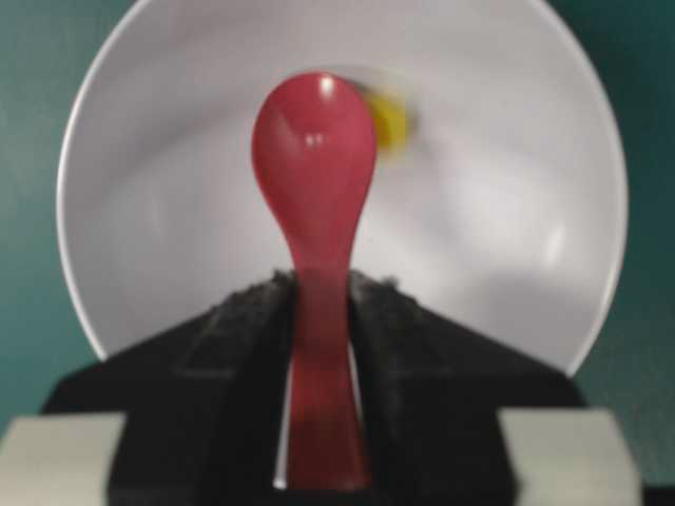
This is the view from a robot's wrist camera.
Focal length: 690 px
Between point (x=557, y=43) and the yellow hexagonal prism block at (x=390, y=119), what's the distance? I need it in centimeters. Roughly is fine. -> 6 cm.
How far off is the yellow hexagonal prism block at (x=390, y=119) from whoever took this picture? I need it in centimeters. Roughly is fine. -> 23 cm.
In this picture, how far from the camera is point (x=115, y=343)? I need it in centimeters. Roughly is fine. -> 20 cm.
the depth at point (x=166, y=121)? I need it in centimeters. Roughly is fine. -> 21 cm.
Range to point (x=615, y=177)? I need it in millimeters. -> 176 mm.
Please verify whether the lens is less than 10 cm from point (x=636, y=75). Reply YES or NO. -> NO.
